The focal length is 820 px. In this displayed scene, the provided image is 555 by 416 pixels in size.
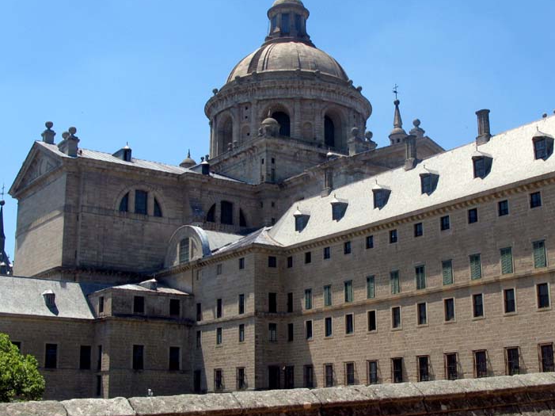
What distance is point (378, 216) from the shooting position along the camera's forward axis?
47570 millimetres

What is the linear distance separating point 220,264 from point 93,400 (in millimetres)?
47857

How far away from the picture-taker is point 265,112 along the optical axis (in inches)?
3042

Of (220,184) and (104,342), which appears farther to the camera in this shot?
(220,184)

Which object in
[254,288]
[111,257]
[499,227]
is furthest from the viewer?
[111,257]

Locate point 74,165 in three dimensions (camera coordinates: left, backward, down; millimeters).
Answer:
(15597, -63087, -3287)

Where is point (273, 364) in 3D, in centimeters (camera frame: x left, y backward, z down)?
(24, -5182, 982)

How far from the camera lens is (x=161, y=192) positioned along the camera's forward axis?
66.7 metres

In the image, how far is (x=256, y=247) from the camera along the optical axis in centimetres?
5235

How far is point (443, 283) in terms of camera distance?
42.4 m

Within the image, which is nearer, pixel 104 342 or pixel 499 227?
pixel 499 227

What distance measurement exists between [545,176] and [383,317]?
12.7 meters

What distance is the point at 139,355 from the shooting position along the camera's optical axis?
5494 cm

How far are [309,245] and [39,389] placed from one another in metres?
18.6

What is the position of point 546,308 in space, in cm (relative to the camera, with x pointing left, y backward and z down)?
(-1236, -3759, 461)

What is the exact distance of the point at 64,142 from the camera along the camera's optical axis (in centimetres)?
6463

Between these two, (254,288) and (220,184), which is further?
(220,184)

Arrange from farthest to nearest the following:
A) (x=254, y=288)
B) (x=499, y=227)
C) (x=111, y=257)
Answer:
(x=111, y=257)
(x=254, y=288)
(x=499, y=227)

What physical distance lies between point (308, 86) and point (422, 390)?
68.6m

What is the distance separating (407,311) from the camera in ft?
145

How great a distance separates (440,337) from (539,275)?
678cm

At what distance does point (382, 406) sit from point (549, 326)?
3001 centimetres

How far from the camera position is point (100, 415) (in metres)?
7.88
